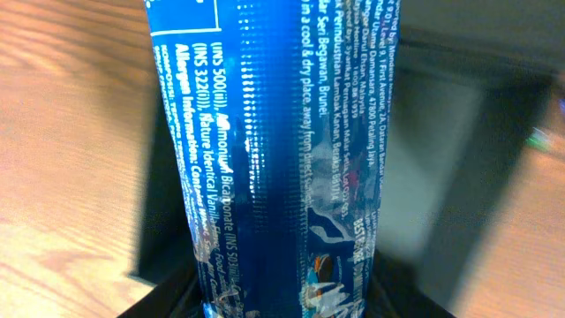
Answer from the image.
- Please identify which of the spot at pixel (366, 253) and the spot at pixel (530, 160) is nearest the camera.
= spot at pixel (366, 253)
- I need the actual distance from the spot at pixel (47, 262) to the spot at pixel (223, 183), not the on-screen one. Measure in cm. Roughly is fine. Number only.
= 40
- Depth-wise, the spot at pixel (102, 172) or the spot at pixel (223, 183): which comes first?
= spot at pixel (223, 183)
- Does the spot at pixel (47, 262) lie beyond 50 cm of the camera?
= Nope
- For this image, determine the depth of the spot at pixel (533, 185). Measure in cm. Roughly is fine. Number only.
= 19
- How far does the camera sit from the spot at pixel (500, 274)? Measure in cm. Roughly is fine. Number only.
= 21
